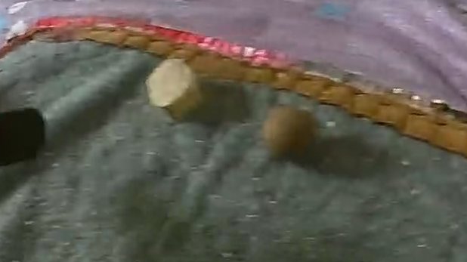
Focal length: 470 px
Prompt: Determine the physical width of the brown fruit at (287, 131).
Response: 0.021 meters

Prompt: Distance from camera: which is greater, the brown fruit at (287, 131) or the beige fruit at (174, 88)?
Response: the beige fruit

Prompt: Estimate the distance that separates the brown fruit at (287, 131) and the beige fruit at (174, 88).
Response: 0.057 meters

